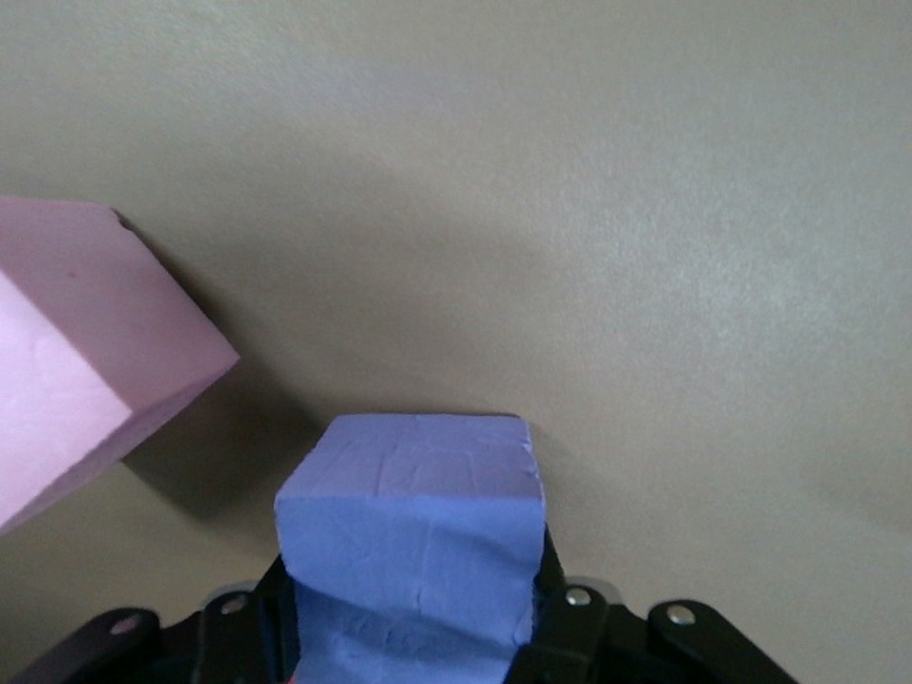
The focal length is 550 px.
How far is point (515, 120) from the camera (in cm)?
15.7
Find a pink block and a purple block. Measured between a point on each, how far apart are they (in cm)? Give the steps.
Pink block: at (109, 348), depth ≈ 12.5 cm
Purple block: at (409, 519), depth ≈ 12.1 cm
Offset in the image plane ≈ 7.8 cm
Depth offset = 12.5 - 12.1 = 0.4 cm
Total distance = sqrt(offset in the image plane^2 + depth offset^2) = sqrt(7.8^2 + 0.4^2) = 7.8 cm
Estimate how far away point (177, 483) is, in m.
0.184
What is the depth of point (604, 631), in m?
0.105
